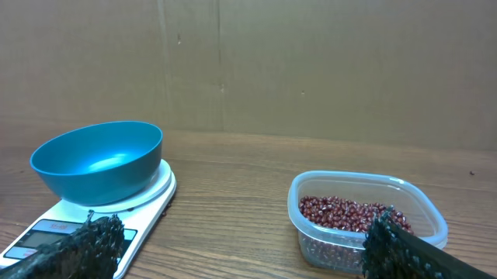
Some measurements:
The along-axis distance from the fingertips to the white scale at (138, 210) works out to 20.1 centimetres.
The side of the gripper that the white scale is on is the left.
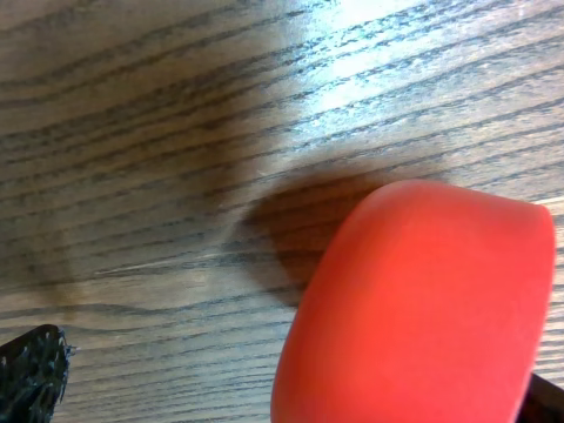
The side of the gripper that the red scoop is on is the right.
